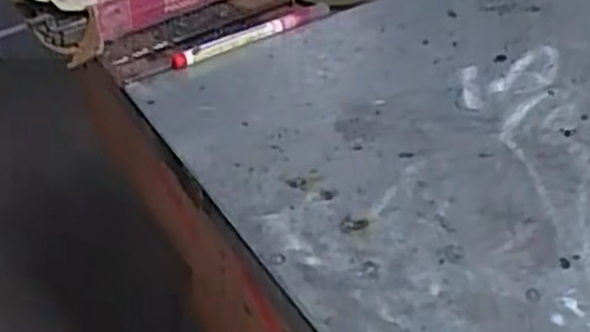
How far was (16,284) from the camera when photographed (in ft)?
5.713

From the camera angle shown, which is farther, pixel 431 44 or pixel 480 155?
pixel 431 44

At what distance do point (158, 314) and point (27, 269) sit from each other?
0.304 metres

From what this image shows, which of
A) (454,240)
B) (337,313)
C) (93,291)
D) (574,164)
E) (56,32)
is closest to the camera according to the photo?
(337,313)

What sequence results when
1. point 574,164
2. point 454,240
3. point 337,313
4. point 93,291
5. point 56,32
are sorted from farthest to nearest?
point 93,291
point 56,32
point 574,164
point 454,240
point 337,313

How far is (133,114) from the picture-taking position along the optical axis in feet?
1.837

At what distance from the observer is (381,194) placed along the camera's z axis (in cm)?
48.7

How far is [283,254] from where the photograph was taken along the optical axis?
44.5 centimetres

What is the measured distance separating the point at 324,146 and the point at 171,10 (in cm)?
20.6

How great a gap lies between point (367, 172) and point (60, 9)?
0.267 meters

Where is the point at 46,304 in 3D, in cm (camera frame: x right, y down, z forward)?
(-55.2, 30.7, 174.3)

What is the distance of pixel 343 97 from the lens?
55.8 centimetres

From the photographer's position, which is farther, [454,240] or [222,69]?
[222,69]

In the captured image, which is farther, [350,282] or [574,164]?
[574,164]

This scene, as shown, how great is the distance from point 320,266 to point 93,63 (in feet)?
0.850

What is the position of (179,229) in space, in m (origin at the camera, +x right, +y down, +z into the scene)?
(-0.086, 0.047, 0.584)

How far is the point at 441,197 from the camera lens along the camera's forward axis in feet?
1.589

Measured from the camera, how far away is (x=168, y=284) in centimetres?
177.7

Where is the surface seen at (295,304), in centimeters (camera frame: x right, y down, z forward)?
(0.0, 7.2, 41.6)

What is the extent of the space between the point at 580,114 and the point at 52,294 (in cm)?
142.9

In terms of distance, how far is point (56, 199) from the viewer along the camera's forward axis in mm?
1668

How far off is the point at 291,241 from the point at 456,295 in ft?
0.311

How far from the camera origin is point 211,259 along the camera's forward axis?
0.528m
